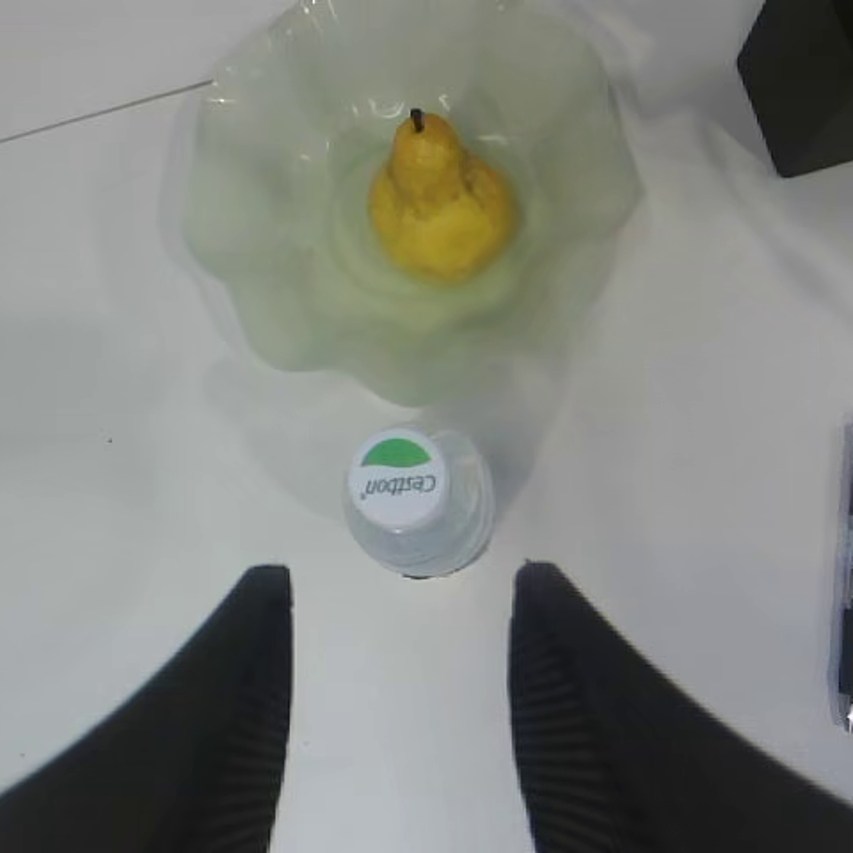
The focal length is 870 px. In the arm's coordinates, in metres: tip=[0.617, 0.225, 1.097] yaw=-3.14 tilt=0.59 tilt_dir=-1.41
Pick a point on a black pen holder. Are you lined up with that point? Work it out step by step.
Black pen holder: pixel (846, 79)
Spot straight below the gripper: (455, 601)
Gap right in the image ≈ 0.166 m
Gap up in the image ≈ 0.217 m
Image right, in the arm's axes = (cos(yaw), sin(yaw)) = (cos(-3.14), sin(-3.14)) = (-1.000, -0.002)
Image up, in the arm's axes = (-sin(yaw), cos(yaw)) = (0.002, -1.000)
Move = gap right × image right + gap up × image up = 0.166 × (-1.000, -0.002) + 0.217 × (0.002, -1.000) = (-0.166, -0.217) m
Goal = tip + move = (0.617, 0.225) + (-0.166, -0.217) = (0.451, 0.008) m
Length of the move = √((-0.166)² + (-0.217)²) = 0.273 m
Lined up (within 0.02 m)? 0.273 ≥ 0.02, so no
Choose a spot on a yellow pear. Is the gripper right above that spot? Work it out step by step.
Yellow pear: pixel (443, 208)
Spot straight below the gripper: (455, 601)
Gap right in the image ≈ -0.003 m
Gap up in the image ≈ 0.177 m
Image right, in the arm's axes = (cos(yaw), sin(yaw)) = (cos(-3.14), sin(-3.14)) = (-1.000, -0.002)
Image up, in the arm's axes = (-sin(yaw), cos(yaw)) = (0.002, -1.000)
Move = gap right × image right + gap up × image up = -0.003 × (-1.000, -0.002) + 0.177 × (0.002, -1.000) = (0.003, -0.177) m
Goal = tip + move = (0.617, 0.225) + (0.003, -0.177) = (0.620, 0.048) m
Length of the move = √(0.003² + (-0.177)²) = 0.177 m
Lined up (within 0.02 m)? 0.177 ≥ 0.02, so no
